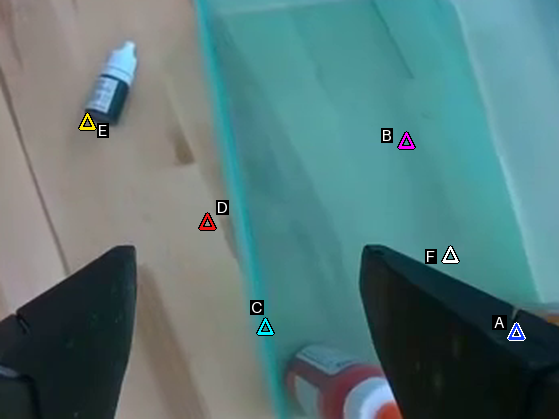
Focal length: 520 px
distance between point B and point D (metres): 0.131
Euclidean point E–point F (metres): 0.224
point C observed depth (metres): 0.290
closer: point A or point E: point A
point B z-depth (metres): 0.327
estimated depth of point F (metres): 0.321
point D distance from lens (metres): 0.292
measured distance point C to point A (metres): 0.223
